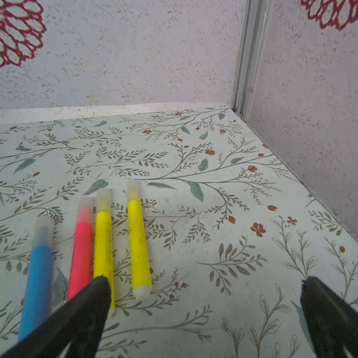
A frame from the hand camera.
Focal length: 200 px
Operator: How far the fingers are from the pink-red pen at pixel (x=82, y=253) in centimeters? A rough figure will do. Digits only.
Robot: 14
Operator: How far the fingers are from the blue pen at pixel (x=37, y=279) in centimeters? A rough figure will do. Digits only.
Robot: 16
